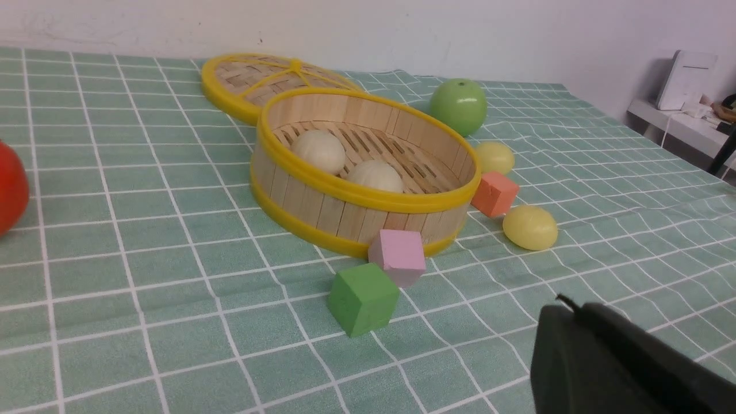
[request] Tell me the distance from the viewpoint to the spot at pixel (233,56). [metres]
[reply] I'd estimate 0.70 m.
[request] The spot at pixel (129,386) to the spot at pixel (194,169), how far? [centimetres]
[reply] Straight line: 24 cm.
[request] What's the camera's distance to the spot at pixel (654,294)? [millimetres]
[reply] Around 510 mm.
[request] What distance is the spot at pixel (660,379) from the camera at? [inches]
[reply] It's 3 in away.
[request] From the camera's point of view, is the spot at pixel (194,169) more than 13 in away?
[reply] Yes.
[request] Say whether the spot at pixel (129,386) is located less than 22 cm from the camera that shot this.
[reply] No.
